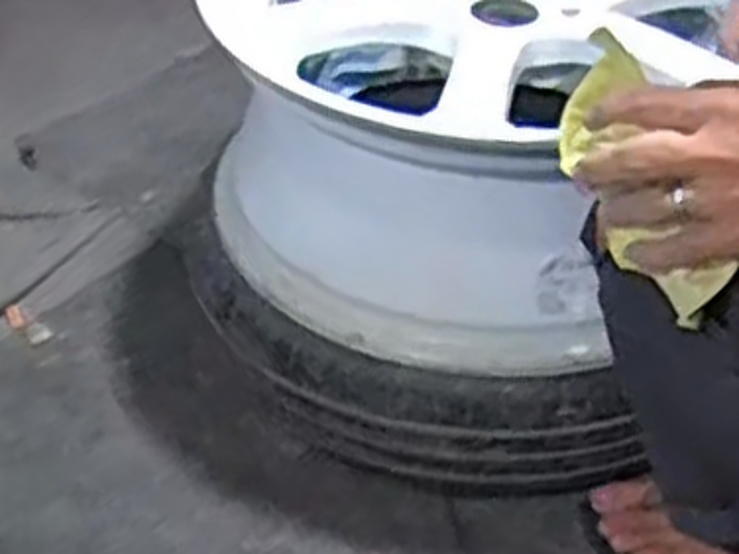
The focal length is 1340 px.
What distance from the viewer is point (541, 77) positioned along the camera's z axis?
97.6 centimetres

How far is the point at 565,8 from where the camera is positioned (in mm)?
1063

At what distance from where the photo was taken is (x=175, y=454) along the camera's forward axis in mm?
1127

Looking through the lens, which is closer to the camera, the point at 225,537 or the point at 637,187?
the point at 637,187

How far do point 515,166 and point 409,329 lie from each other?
0.168 meters

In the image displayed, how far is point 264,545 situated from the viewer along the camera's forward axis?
105.5cm

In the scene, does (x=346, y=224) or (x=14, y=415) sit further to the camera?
(x=14, y=415)

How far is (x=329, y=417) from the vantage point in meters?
1.075

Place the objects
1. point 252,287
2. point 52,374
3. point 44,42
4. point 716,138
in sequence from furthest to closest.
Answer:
point 44,42, point 52,374, point 252,287, point 716,138

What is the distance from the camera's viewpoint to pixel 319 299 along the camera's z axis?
1.039 metres

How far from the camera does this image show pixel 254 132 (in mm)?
1048

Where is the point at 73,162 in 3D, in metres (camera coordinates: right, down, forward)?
(-0.327, -0.128, 1.519)

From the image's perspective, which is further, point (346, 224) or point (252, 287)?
point (252, 287)

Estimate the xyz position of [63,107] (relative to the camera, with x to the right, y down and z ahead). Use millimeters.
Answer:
(-359, -201, 1616)

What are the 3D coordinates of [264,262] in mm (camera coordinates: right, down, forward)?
(-83, -12, 1082)

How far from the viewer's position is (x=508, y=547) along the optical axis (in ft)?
3.416

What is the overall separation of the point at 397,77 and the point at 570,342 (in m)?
0.383

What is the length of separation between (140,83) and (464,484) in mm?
749

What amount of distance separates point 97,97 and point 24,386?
1.699 ft

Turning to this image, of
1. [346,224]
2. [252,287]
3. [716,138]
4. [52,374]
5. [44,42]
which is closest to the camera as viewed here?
[716,138]

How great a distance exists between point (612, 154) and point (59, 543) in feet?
1.978

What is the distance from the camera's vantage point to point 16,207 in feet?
4.547

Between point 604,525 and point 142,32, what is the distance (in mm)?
953
